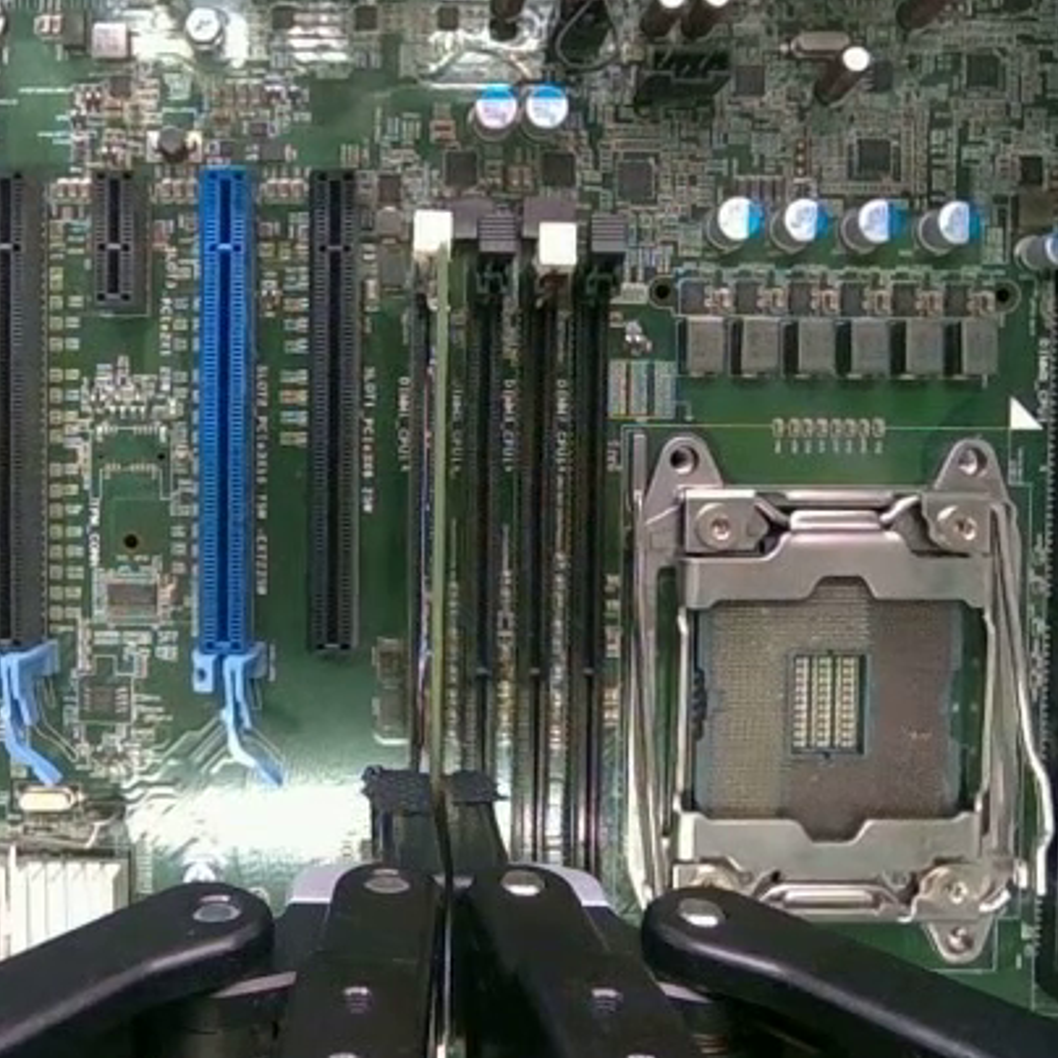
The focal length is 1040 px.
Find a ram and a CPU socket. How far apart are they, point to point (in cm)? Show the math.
Ram: at (428, 530), depth ≈ 19.9 cm
CPU socket: at (831, 692), depth ≈ 19.8 cm
Offset across the image ≈ 8.4 cm
Depth offset = 19.9 - 19.8 = 0.1 cm
Distance = √(offset across the image² + depth offset²) = √(8.4² + 0.1²) = 8.4 cm
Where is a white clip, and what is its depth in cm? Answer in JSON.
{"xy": [433, 234], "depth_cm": 18.2}
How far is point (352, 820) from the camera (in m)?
0.202
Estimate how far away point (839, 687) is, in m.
0.198
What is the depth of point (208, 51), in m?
0.199
